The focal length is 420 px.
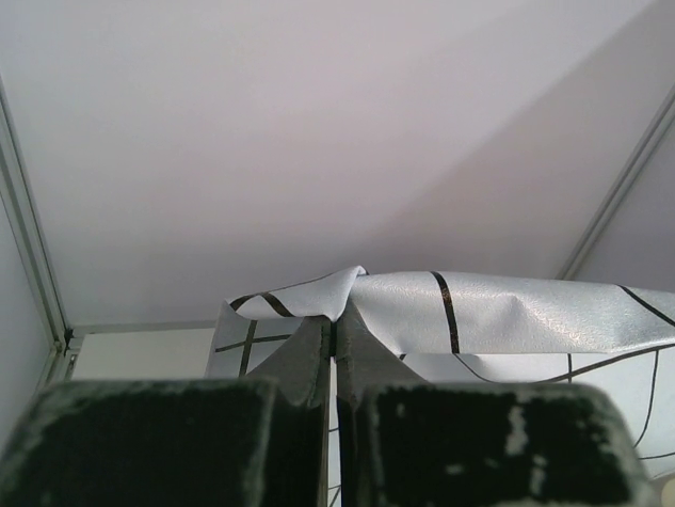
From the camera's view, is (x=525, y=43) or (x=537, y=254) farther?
(x=537, y=254)

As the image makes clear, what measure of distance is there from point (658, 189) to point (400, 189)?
580 mm

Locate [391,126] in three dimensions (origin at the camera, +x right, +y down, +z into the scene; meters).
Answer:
(0.096, -0.224, 0.733)

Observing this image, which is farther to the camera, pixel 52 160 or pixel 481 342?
pixel 52 160

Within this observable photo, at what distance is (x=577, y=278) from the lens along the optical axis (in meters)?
1.086

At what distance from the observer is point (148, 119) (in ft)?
2.065

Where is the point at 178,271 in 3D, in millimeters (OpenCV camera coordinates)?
(-309, 35, 807)

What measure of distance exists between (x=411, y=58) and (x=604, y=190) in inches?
23.82

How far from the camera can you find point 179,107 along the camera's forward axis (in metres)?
0.631

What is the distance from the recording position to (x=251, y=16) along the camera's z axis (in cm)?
58.1

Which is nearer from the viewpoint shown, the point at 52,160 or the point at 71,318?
the point at 52,160

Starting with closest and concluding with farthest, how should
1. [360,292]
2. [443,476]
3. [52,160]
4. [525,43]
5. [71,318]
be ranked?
[443,476] < [360,292] < [52,160] < [525,43] < [71,318]

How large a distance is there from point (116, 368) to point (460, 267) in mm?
758

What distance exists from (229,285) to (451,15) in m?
0.632

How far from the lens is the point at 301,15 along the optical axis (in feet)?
1.953

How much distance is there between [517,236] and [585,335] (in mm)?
895

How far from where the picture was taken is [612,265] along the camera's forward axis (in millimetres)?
991

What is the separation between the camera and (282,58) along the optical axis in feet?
2.044

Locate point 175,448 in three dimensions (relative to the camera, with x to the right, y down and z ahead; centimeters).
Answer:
(-1.2, 1.5, 3.1)

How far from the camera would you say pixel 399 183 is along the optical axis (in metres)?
0.808

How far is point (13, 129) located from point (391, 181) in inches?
24.01

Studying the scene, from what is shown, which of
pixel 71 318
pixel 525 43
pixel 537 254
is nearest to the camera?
pixel 525 43

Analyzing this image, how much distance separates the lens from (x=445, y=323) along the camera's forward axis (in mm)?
147
